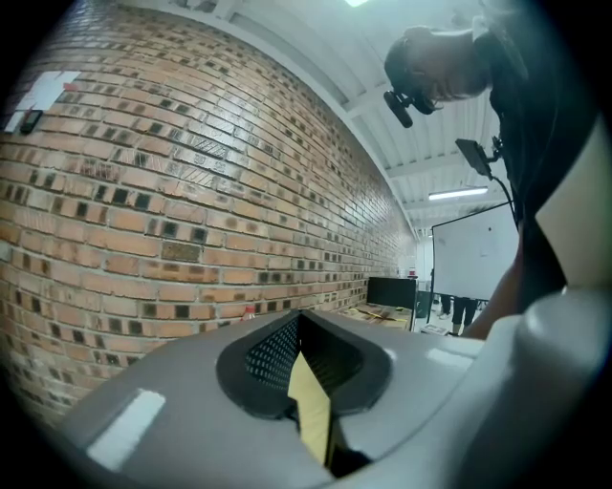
the spot at pixel <392, 180> depth value	245.6 cm
the spot at pixel <191, 238> depth from viewpoint	35.4 cm
the spot at pixel <377, 138> farther than the spot at pixel <373, 286> by	50.5 cm
